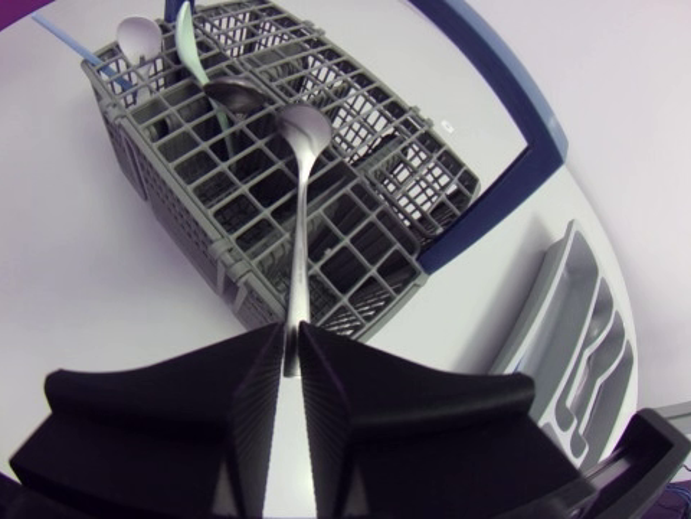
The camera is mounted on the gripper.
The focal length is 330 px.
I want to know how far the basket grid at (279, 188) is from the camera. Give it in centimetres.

14.3 cm.

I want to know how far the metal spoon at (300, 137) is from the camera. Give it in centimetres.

14.1 cm.

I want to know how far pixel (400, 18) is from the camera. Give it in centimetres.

48.3 cm.

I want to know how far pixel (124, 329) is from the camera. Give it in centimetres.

19.2 cm.

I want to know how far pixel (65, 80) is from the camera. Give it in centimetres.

21.8 cm.

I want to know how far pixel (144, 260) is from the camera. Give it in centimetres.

21.2 cm.

